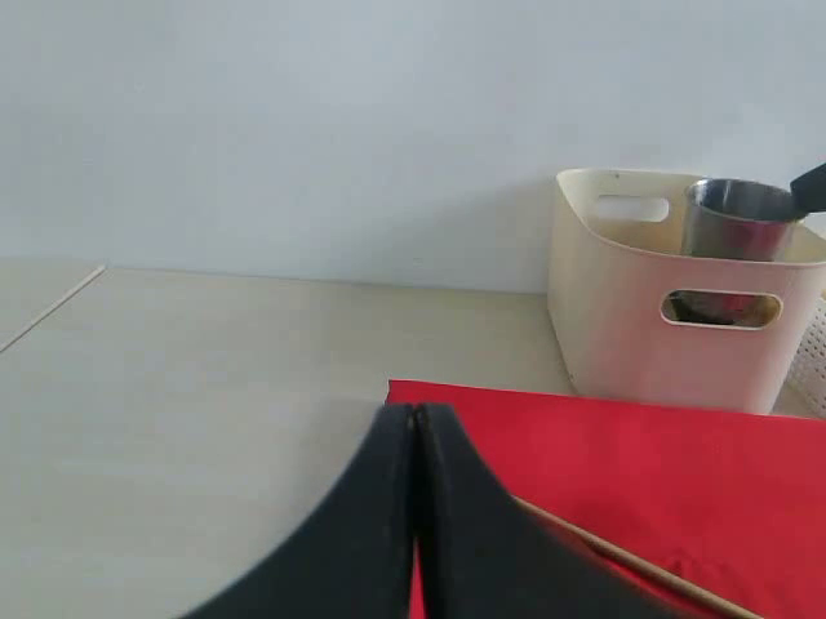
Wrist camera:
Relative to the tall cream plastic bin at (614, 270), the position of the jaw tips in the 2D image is lower.
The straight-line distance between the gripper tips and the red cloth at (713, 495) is 0.34 metres.
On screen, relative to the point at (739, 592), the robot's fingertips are higher.
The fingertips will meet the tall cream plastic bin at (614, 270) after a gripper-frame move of 0.14 metres right, 0.08 metres down and 0.32 metres forward.
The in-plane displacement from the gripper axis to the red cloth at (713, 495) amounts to 0.18 metres right and 0.19 metres down.
